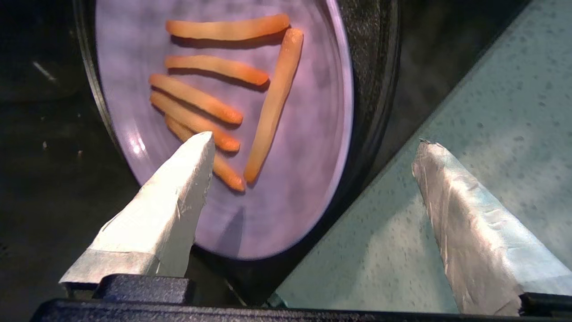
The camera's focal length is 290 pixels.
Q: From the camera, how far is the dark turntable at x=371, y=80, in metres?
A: 0.129 metres
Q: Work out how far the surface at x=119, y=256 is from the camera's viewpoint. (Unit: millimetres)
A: 70 millimetres
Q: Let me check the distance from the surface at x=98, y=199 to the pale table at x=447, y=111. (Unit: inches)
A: 11.5 inches
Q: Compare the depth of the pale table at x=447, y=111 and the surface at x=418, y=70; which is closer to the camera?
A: the surface at x=418, y=70
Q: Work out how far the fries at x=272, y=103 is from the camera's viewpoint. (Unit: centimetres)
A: 15.1 centimetres
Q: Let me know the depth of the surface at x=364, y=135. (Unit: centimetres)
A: 13.7 centimetres
